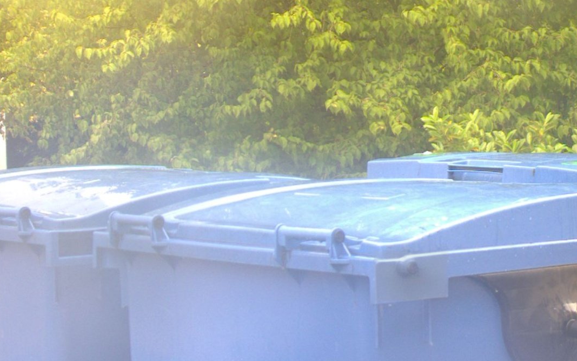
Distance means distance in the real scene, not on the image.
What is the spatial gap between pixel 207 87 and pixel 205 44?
0.26m

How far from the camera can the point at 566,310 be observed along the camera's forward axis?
417 cm

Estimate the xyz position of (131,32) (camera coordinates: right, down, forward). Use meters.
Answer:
(-0.95, -0.89, 11.13)

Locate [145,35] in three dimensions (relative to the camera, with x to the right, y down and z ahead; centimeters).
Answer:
(-81, -81, 1052)

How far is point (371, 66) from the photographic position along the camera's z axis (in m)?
10.3

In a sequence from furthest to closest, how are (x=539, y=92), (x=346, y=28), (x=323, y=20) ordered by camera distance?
1. (x=346, y=28)
2. (x=323, y=20)
3. (x=539, y=92)

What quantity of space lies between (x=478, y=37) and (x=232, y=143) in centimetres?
179

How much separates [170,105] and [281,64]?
2.78 feet

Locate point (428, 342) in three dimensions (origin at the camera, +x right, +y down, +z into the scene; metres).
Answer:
(0.30, 0.35, 4.00)

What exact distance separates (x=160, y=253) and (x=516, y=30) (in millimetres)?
5206

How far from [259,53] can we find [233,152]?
29.2 inches

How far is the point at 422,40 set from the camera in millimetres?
10049

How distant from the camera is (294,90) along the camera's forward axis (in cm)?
1026

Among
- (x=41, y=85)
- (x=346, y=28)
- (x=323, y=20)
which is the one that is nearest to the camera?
(x=323, y=20)

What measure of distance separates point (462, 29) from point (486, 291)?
17.6ft

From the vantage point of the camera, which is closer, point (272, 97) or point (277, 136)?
point (272, 97)

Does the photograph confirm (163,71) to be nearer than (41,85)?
Yes

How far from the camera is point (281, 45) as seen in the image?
10.2 m

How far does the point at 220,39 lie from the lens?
10493 millimetres

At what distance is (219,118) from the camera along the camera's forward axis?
420 inches

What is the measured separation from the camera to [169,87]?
36.0 ft

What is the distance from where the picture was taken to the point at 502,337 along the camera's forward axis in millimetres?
4056
